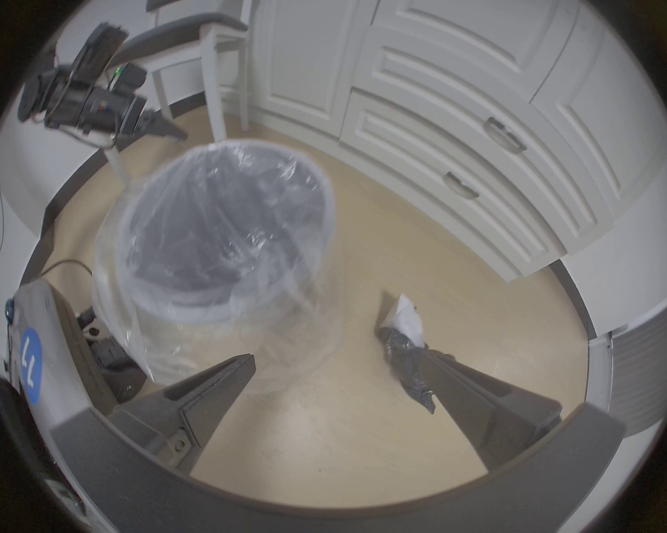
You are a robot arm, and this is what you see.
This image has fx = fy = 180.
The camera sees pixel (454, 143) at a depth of 34.1 cm.
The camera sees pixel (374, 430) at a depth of 27.4 cm.
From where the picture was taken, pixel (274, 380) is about 28.7 cm away.
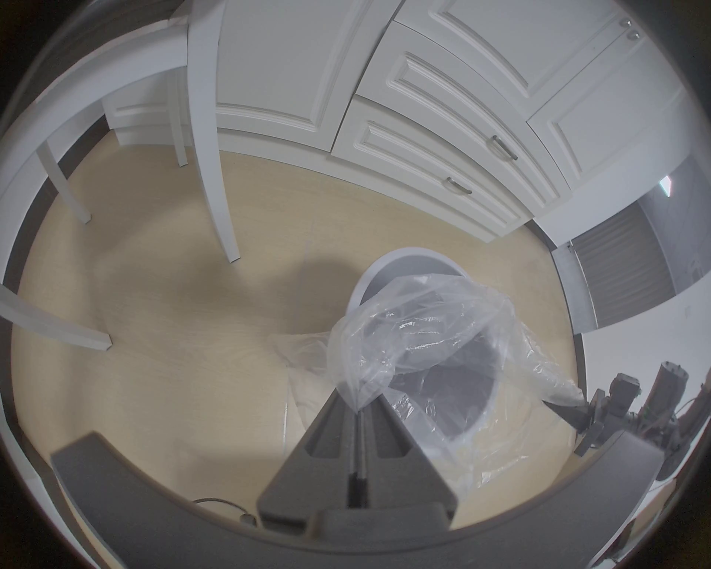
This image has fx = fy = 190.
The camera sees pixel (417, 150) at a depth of 44.1 cm.
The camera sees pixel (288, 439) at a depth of 28.1 cm.
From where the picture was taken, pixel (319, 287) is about 41.8 cm away.
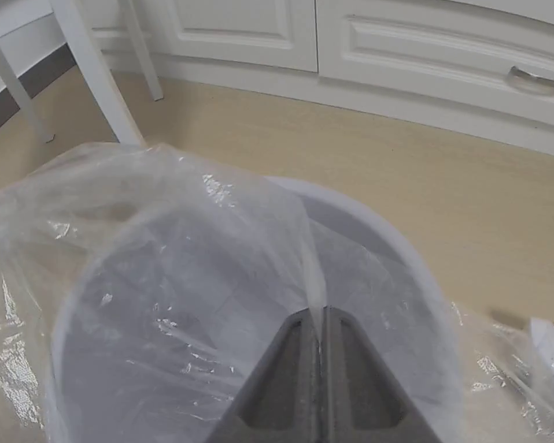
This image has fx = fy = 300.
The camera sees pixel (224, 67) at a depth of 64.0 cm.
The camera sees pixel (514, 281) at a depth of 35.4 cm.
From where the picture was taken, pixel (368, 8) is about 38.2 cm away.
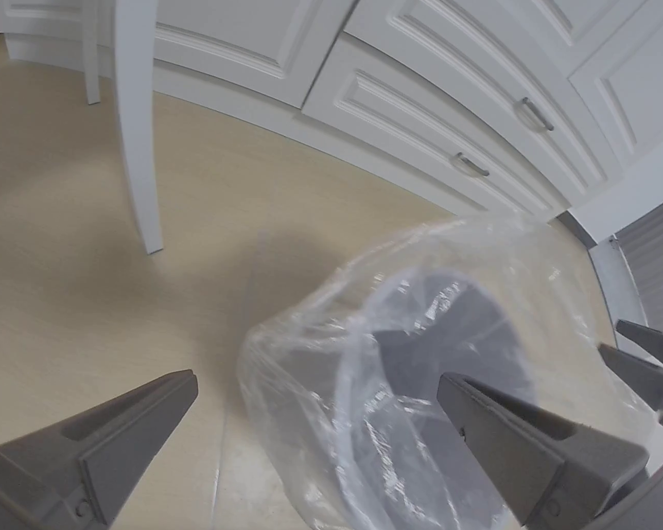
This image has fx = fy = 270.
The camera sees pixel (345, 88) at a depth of 43.1 cm.
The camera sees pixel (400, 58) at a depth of 36.2 cm.
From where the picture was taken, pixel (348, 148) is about 57.0 cm away.
